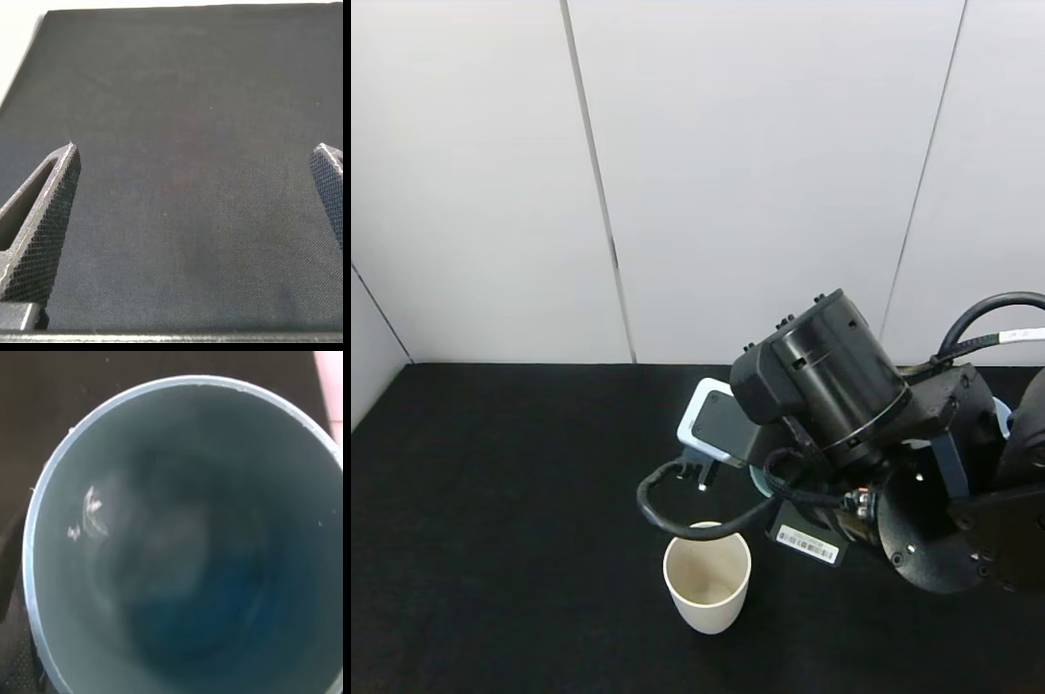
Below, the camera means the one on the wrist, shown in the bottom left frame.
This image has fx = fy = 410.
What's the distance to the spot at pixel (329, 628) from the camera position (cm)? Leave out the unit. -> 8.8
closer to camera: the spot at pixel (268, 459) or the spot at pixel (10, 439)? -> spot at pixel (268, 459)
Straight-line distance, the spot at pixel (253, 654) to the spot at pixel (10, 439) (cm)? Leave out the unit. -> 23.3
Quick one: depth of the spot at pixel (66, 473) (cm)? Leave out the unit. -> 8.5
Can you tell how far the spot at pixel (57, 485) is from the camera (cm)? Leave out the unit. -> 8.3
